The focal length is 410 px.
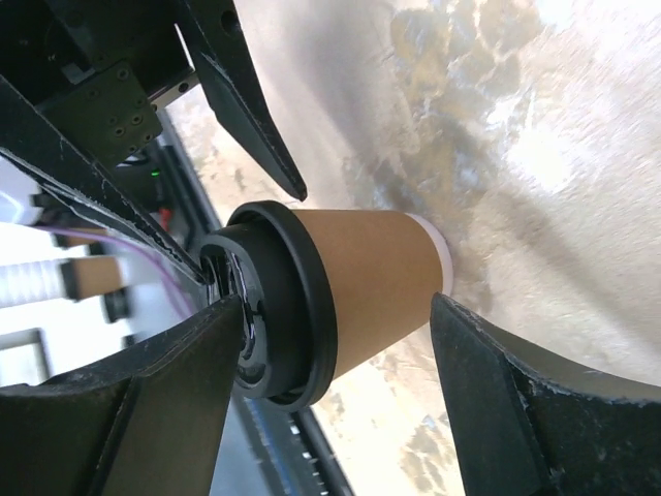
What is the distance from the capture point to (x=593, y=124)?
147 millimetres

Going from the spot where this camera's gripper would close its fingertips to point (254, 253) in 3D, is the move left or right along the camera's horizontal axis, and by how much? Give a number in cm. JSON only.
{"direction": "left", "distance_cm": 2.9}

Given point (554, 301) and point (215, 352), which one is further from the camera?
point (554, 301)

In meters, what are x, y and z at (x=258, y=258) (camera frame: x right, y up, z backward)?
(-0.028, -0.002, -0.144)

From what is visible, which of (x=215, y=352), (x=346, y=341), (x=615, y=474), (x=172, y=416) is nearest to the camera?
(x=615, y=474)

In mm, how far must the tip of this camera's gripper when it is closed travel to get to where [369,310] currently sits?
16

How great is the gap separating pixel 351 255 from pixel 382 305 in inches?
0.97

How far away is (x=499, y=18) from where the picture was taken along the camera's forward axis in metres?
0.166

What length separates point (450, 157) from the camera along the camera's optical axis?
0.196 meters

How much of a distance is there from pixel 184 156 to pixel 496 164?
400 millimetres

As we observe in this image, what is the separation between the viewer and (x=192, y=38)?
6.40 inches

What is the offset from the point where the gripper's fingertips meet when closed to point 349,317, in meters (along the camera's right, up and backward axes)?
(0.005, -0.005, -0.001)

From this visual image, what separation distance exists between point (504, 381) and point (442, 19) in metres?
0.171

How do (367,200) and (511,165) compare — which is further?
(367,200)

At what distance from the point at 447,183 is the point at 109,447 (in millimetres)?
176

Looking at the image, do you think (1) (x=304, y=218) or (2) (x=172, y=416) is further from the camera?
(1) (x=304, y=218)

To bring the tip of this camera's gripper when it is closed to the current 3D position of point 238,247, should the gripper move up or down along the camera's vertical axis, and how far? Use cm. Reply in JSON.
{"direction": "up", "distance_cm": 2.0}

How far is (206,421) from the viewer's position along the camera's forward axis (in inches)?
4.27

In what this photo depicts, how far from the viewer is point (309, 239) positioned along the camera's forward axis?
148 mm

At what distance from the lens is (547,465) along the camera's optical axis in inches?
2.63

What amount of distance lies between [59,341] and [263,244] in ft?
8.385

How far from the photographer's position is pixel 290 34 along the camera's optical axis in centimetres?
27.8

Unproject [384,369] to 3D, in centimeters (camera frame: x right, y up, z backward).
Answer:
(3.0, -7.4, -26.2)

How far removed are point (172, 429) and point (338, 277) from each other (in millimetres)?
77

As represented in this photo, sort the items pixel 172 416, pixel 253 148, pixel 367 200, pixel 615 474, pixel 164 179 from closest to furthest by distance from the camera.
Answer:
pixel 615 474, pixel 172 416, pixel 253 148, pixel 367 200, pixel 164 179

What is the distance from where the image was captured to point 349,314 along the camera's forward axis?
0.150 m

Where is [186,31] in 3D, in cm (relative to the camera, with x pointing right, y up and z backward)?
(-6.1, 9.0, -16.2)
